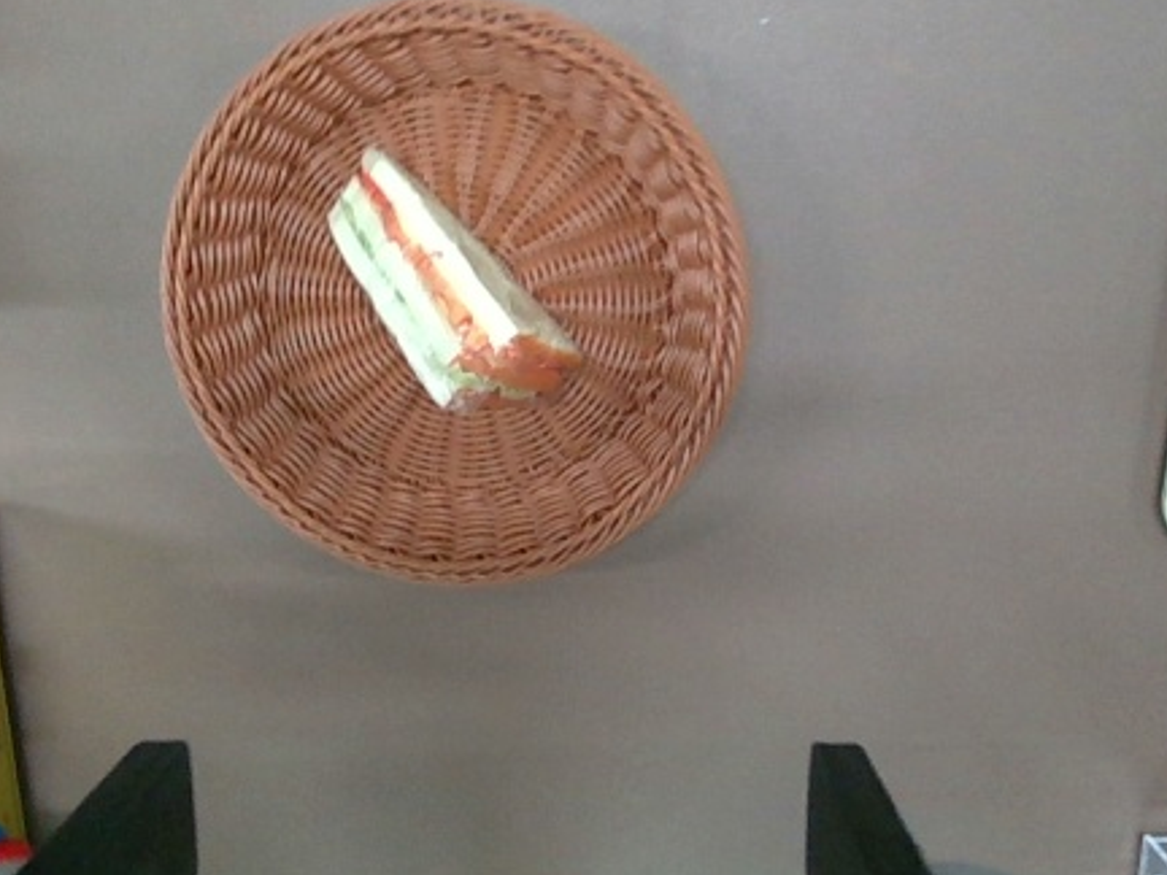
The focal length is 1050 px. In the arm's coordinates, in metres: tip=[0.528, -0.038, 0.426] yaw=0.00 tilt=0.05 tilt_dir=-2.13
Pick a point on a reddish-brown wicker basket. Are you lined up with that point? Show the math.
Reddish-brown wicker basket: at (257, 414)
Going straight down, the gripper lands at: (583, 360)
Error right in the image ≈ -0.174 m
Error up in the image ≈ -0.026 m
Image right, in the arm's axes = (cos(yaw), sin(yaw)) = (cos(0.00), sin(0.00)) = (1.000, 0.000)
Image up, in the arm's axes = (-sin(yaw), cos(yaw)) = (0.000, 1.000)
Move = error right · image right + error up · image up = -0.174 · (1.000, 0.000) + (-0.026) · (0.000, 1.000) = (-0.174, -0.026) m
Goal = tip + move = (0.528, -0.038) + (-0.174, -0.026) = (0.354, -0.064) m
Length of the move = √((-0.174)² + (-0.026)²) = 0.176 m
Lined up (within 0.02 m)? 0.176 ≥ 0.02, so no
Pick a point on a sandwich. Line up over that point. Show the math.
Sandwich: at (444, 282)
Going straight down, the gripper lands at: (583, 360)
Error right in the image ≈ -0.059 m
Error up in the image ≈ 0.049 m
Image right, in the arm's axes = (cos(yaw), sin(yaw)) = (cos(0.00), sin(0.00)) = (1.000, 0.000)
Image up, in the arm's axes = (-sin(yaw), cos(yaw)) = (0.000, 1.000)
Move = error right · image right + error up · image up = -0.059 · (1.000, 0.000) + 0.049 · (0.000, 1.000) = (-0.059, 0.049) m
Goal = tip + move = (0.528, -0.038) + (-0.059, 0.049) = (0.469, 0.011) m
Length of the move = √((-0.059)² + 0.049²) = 0.077 m
Lined up before moving (within 0.02 m)? 0.077 ≥ 0.02, so no
